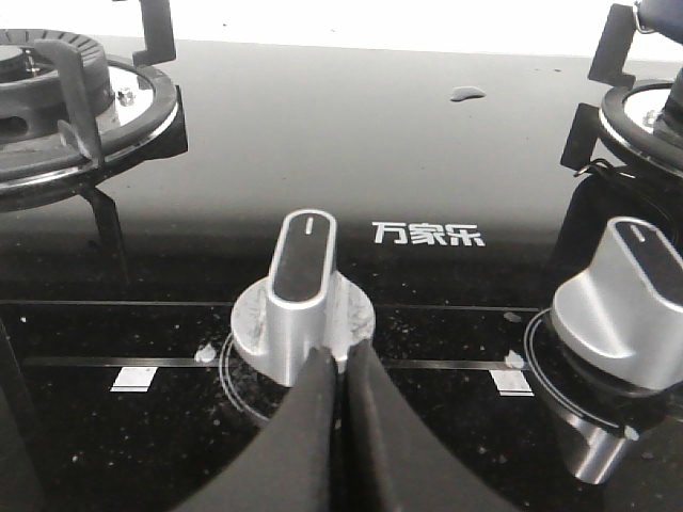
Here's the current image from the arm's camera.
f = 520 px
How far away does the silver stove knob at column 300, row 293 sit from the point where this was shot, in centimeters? Depth: 13.1 cm.
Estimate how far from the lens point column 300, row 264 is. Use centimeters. Approximately 14.1 cm.
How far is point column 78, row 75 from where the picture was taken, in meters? Maybe 0.227 m.
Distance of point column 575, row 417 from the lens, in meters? 0.155 m from the camera.
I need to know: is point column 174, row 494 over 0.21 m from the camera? No.
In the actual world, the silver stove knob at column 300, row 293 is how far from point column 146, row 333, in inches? It comes to 2.9 in.
